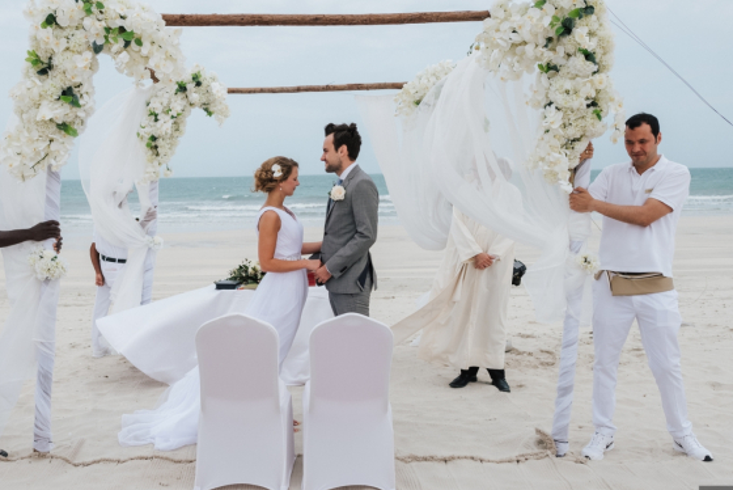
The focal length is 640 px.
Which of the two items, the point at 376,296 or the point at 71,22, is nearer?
the point at 71,22

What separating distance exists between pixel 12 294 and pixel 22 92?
1235 mm

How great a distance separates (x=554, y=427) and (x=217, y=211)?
27.4m

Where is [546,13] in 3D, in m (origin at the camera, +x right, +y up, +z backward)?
(0.99, 1.27, -3.61)

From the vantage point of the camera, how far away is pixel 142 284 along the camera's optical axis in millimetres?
6371

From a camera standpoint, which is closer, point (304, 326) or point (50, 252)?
point (50, 252)

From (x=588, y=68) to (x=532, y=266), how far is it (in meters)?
1.25

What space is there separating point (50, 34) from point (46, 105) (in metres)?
0.39

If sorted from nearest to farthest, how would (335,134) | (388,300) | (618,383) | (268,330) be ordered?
(268,330)
(335,134)
(618,383)
(388,300)

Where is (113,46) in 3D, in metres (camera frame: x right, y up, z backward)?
(-1.50, 1.18, -3.76)

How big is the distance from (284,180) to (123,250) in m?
3.04

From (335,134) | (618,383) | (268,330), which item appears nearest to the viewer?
(268,330)

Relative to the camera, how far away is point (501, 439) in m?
4.43

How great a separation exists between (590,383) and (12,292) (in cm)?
475

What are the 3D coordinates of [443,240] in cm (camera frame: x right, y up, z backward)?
(72, 4, -606)

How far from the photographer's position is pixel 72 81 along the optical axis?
3668 mm

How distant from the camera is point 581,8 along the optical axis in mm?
3595

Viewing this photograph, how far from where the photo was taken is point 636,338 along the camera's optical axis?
289 inches

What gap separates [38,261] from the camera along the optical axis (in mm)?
3859

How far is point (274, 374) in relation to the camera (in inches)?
135

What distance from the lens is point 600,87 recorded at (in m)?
3.64

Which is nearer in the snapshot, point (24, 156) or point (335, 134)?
point (24, 156)

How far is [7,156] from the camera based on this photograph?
3664 millimetres
